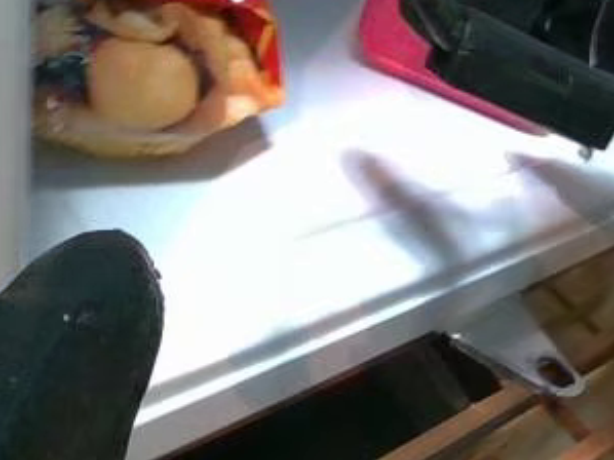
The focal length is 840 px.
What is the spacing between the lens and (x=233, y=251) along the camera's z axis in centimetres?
25.2

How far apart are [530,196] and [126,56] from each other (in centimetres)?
16.7

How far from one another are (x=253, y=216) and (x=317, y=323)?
1.69 inches

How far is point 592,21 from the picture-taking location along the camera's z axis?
20.1 cm

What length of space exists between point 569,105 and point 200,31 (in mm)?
122

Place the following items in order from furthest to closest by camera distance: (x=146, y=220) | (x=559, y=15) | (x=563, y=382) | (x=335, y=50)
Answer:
(x=335, y=50), (x=563, y=382), (x=146, y=220), (x=559, y=15)

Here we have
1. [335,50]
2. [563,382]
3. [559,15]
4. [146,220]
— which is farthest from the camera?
[335,50]

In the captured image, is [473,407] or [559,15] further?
[473,407]

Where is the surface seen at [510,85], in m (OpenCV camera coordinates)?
(0.042, -0.029, 0.166)

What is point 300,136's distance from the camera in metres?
0.300

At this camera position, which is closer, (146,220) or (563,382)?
(146,220)

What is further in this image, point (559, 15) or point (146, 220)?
point (146, 220)

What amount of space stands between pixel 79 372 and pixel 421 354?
0.227 metres

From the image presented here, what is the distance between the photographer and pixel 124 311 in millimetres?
86

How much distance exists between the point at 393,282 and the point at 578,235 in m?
0.096

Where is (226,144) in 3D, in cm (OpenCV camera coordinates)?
(-2.7, -2.9, 28.3)

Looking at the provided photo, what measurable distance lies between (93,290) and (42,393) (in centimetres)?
1.5

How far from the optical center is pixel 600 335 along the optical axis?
1.067 ft

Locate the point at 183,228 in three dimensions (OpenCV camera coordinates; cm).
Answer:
(-3.6, 0.0, 25.2)

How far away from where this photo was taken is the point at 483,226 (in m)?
0.296

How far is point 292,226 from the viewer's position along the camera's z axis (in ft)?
0.874

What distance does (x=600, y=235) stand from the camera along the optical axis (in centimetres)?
33.2

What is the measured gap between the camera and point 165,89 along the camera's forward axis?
0.761 feet
